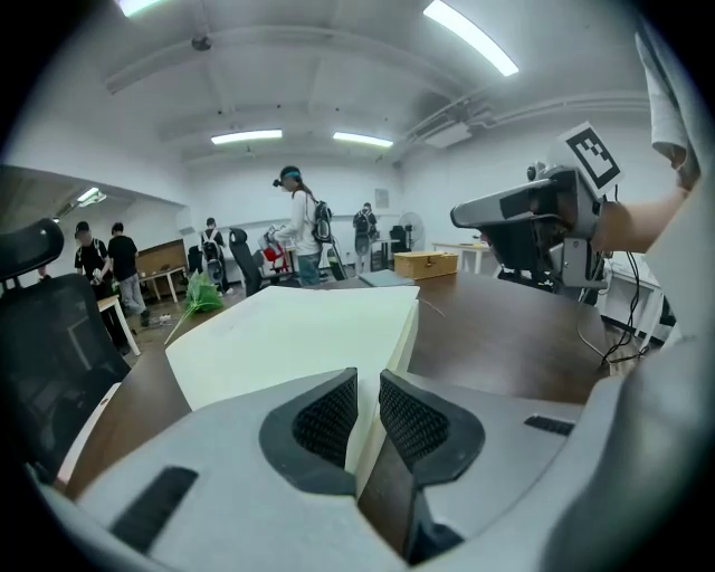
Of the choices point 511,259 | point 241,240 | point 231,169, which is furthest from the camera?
point 231,169

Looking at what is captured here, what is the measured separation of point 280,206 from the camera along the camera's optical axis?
356.5 centimetres

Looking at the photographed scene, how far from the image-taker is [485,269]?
2638 mm

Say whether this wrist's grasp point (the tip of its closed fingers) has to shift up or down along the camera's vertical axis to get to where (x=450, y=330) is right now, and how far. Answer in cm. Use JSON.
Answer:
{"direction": "down", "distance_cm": 3.7}

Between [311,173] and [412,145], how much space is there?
106.42 inches

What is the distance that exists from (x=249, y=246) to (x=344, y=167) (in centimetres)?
311.4

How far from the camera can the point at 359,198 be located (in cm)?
427.8

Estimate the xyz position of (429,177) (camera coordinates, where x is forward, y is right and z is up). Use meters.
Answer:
(3.602, 1.622, 2.700)

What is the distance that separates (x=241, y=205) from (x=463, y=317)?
4.58 metres

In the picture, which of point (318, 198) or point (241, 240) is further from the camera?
point (318, 198)

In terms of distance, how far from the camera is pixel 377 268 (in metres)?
4.43

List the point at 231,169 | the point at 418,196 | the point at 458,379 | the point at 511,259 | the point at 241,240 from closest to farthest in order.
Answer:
1. the point at 511,259
2. the point at 458,379
3. the point at 241,240
4. the point at 231,169
5. the point at 418,196

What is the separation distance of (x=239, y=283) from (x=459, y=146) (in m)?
5.93

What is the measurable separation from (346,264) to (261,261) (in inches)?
89.03

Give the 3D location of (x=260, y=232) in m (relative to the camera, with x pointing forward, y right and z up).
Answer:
(3.606, -2.484, 1.282)

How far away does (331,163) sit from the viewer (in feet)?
12.03

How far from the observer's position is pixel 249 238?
3529mm

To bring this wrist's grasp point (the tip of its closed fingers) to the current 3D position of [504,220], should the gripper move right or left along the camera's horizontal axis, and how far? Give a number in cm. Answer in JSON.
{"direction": "right", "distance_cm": 11.3}

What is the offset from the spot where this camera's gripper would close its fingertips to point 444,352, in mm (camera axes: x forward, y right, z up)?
(146, 126, -58)

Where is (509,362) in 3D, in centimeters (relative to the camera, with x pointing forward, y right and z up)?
(20.4, 23.1, -12.2)

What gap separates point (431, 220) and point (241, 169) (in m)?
4.69

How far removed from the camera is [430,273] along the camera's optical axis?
2.277ft

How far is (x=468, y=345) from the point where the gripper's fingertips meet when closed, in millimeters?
241

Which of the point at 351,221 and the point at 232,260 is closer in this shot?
the point at 232,260

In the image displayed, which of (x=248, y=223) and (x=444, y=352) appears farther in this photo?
(x=248, y=223)

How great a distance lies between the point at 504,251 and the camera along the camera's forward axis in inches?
5.97

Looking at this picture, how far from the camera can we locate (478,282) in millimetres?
618
